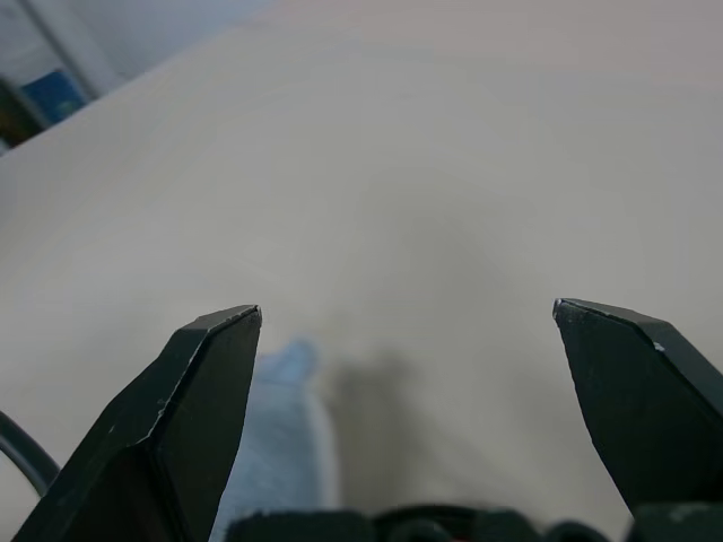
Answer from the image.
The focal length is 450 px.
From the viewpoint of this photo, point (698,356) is 7 cm away.
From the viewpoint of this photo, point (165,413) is 6 cm away.
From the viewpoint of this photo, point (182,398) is 6 cm away.
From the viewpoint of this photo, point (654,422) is 7 cm away.
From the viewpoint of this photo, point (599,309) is 9 cm away.
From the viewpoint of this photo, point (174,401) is 6 cm away.
